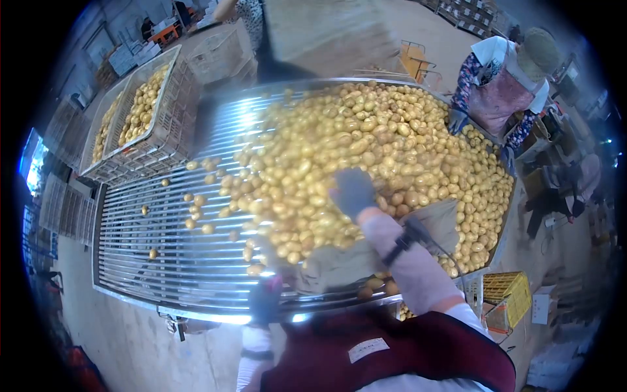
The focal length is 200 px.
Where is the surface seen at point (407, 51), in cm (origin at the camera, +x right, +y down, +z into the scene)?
(64.2, -116.3, 113.8)

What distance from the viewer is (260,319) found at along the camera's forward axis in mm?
374

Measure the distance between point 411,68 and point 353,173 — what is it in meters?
1.162

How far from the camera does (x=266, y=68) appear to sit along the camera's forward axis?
1011 mm

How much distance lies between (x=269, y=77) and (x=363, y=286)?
125.3 centimetres

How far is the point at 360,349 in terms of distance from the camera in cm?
24.8

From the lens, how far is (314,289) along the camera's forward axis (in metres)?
0.538

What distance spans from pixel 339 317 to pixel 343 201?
0.312m

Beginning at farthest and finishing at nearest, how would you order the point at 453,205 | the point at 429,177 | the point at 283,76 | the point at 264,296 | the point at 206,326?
the point at 283,76 > the point at 206,326 > the point at 429,177 > the point at 453,205 > the point at 264,296

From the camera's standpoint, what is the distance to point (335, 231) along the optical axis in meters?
0.583

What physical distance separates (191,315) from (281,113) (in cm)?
82.7

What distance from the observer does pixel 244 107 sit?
825 mm

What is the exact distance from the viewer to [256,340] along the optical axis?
13.15 inches

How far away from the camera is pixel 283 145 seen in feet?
2.231

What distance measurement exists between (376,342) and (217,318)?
0.496 m

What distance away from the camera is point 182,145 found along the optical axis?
0.639 m

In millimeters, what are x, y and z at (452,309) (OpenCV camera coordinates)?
(202, 172, 235)

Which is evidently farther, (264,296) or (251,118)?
(251,118)

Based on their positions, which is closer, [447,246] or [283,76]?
[447,246]

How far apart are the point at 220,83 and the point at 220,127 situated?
2.683 ft

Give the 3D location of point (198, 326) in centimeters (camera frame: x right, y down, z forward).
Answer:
(-61.9, 62.0, 69.4)

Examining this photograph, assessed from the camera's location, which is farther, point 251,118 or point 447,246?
point 251,118

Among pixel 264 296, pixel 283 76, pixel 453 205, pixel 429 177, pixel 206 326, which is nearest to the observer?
pixel 264 296
